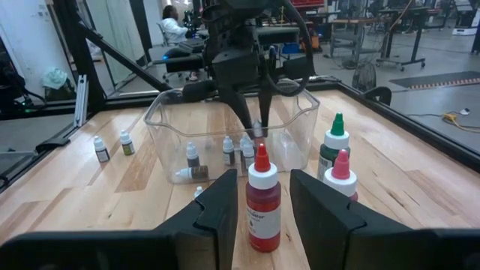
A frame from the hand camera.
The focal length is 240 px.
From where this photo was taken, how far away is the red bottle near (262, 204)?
around 227 mm
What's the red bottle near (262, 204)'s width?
around 33 mm
